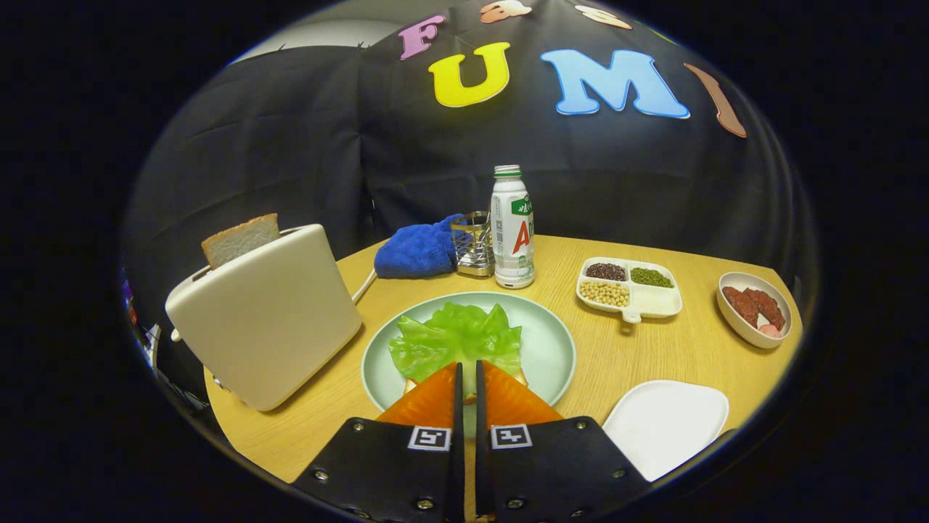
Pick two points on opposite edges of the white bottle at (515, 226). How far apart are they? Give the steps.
Actual span ~ 6.2 cm
Edges: (491, 228), (533, 225)
Apparent span = sqrt((533 - 491)**2 + (228 - 225)**2) = 42 px
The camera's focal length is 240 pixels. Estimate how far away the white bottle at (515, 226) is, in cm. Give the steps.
Distance from the camera = focal length * actual span / apparent span = 240 * 6.2 / 42 = 35.4 cm
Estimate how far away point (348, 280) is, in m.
0.459
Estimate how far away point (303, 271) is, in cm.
19.8
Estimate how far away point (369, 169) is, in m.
0.912
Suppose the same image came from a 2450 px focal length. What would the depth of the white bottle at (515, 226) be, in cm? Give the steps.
Distance from the camera = focal length * actual span / apparent span = 2450 * 6.2 / 42 = 361.7 cm
